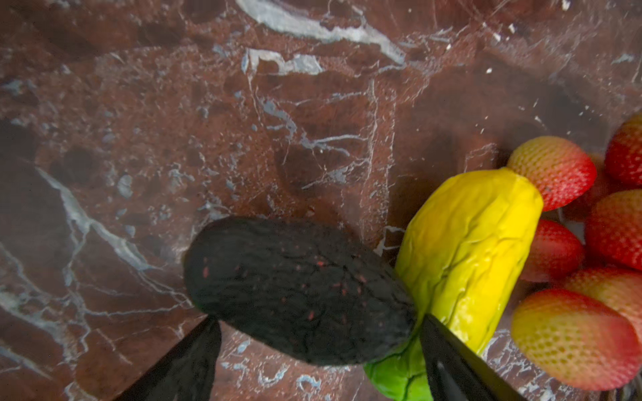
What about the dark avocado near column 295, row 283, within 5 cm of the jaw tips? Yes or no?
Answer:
Yes.
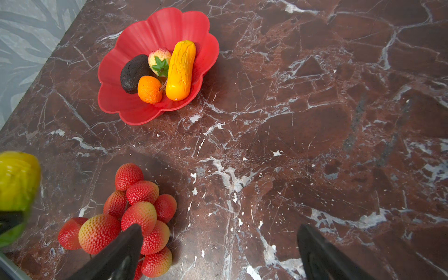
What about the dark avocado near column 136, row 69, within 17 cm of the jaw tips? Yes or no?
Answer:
No.
